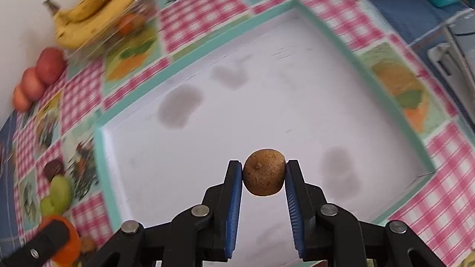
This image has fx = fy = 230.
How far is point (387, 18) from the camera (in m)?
0.25
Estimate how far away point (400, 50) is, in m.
0.23
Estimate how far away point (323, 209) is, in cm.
7.6
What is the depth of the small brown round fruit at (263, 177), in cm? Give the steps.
Actual span ~ 2.5 cm
Edge pixels: (263, 196), (265, 149)
Apparent span = sqrt((265 - 263)**2 + (196 - 149)**2) = 47 px
Depth = focal length * actual span / apparent span = 230 * 2.5 / 47 = 12.2 cm
